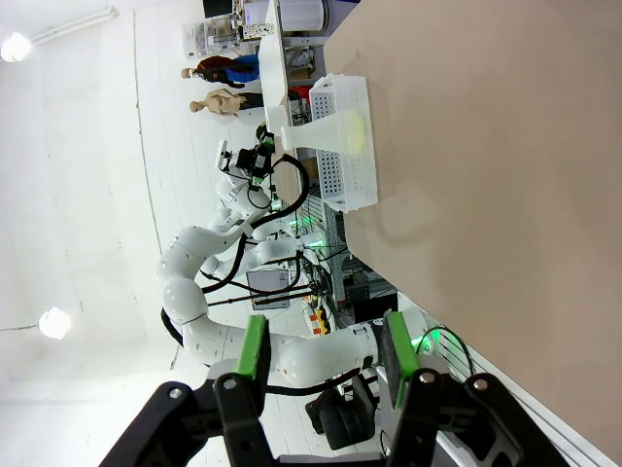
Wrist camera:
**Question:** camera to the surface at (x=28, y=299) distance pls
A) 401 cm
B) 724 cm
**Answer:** A

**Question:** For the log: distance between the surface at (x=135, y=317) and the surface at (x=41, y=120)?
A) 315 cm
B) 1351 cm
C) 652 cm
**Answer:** A

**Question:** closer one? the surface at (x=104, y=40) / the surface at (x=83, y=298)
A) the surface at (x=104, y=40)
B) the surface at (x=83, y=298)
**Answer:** A

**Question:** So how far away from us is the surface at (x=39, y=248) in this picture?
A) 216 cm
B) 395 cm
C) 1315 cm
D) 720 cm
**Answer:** B

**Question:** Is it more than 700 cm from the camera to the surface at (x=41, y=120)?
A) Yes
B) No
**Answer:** B

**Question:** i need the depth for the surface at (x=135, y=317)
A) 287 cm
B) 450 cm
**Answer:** B

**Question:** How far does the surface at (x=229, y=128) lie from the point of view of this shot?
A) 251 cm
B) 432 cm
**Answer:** B

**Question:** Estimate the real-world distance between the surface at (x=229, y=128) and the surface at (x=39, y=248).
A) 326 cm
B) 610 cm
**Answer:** A

